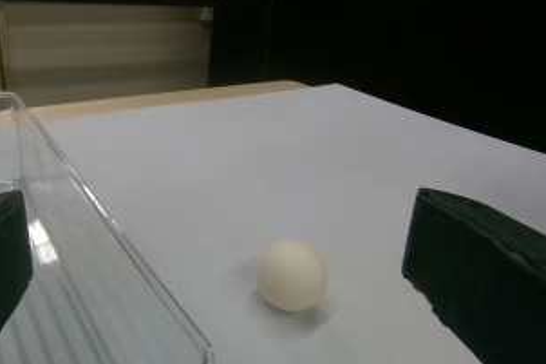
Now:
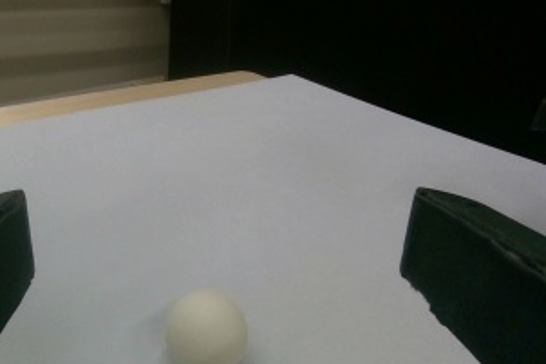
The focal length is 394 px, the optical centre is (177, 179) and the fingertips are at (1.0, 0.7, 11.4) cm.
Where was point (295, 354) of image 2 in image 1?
[364, 303]
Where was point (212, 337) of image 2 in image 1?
[300, 273]
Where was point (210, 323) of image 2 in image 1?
[299, 262]
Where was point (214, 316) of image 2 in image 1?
[301, 257]
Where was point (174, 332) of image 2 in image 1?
[267, 270]
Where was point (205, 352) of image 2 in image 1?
[294, 285]
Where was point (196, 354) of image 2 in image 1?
[285, 288]
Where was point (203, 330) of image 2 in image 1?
[293, 267]
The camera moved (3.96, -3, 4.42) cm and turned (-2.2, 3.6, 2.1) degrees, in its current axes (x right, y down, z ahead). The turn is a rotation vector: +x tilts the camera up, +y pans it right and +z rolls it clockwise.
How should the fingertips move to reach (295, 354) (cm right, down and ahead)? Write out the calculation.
In image 1: (364, 303)
Lens distortion: small
Corrected for the turn = (364, 303) rotated by (2.2, -3.6, -2.1) degrees = (337, 277)
Shift in y = 277 - 354 = -77 px
Pixels from centre = 277 - 179 = 98 px
Depth = (focal length · move down - pixels from centre · move ahead) / shift = (394 · (-3) - 98 · 4.42) / (-77) = (-1182 - 433.16) / (-77) = -1615.16 / (-77) = 21.0 cm
Right of the camera = (x - centre x) · depth / focal length = (295 - 177) · 21.0 / 394 = 6.3 cm
Down from the camera = (y - centre y) · depth / focal length = (354 - 179) · 21.0 / 394 = 9.3 cm
From the fingertips = (right, down, depth) - fingertips = (6.3, 9.3, 21.0) - (1.0, 0.7, 11.4) = (5.3, 8.6, 9.6) cm
Between the fingers? no
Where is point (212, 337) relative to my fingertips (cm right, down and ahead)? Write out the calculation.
In image 1: (300, 273)
Lens distortion: small
Corrected for the turn = (300, 273) rotated by (2.2, -3.6, -2.1) degrees = (275, 252)
Shift in y = 252 - 337 = -85 px
Pixels from centre = 252 - 179 = 73 px
Depth = (focal length · move down - pixels from centre · move ahead) / shift = (394 · (-3) - 73 · 4.42) / (-85) = (-1182 - 322.66) / (-85) = -1504.66 / (-85) = 17.7 cm
Right of the camera = (x - centre x) · depth / focal length = (212 - 177) · 17.7 / 394 = 1.6 cm
Down from the camera = (y - centre y) · depth / focal length = (337 - 179) · 17.7 / 394 = 7.1 cm
From the fingertips = (right, down, depth) - fingertips = (1.6, 7.1, 17.7) - (1.0, 0.7, 11.4) = (0.6, 6.4, 6.3) cm
Between the fingers? no
